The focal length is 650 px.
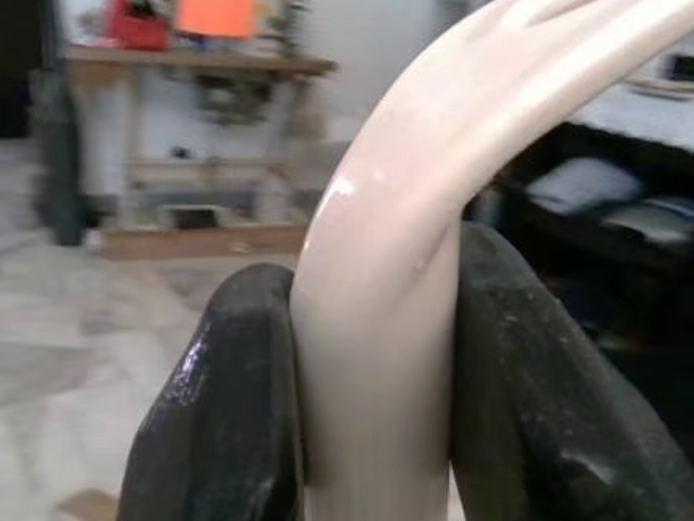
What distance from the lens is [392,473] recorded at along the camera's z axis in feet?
0.266

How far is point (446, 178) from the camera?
0.217 feet

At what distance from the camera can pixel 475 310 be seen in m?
0.073

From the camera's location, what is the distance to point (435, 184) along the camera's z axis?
66mm

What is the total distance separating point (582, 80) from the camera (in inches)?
2.64

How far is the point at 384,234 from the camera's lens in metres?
0.067

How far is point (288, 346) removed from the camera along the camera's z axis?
7.4 cm
